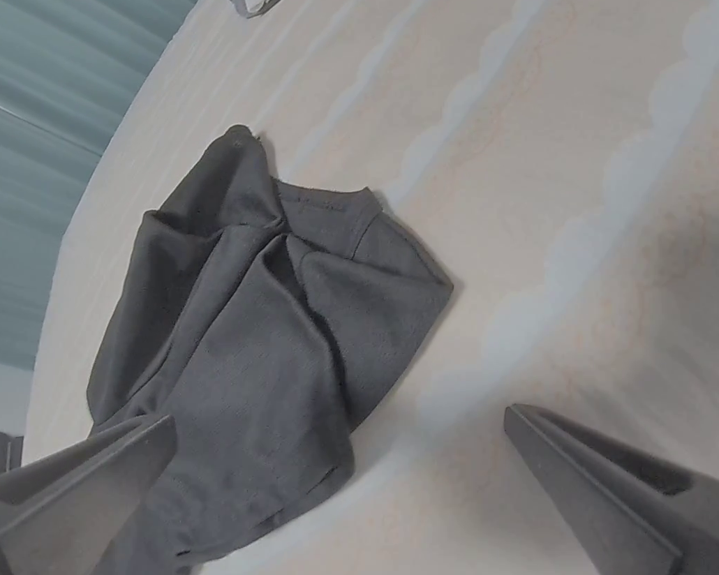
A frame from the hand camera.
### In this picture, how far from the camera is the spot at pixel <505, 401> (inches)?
4.0 inches

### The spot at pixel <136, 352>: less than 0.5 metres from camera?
Yes

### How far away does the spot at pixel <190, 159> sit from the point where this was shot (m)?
0.329 metres

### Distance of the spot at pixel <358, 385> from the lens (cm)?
12.7 centimetres

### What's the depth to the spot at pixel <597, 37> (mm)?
102 millimetres

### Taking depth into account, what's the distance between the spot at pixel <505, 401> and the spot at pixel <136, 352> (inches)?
8.7 inches

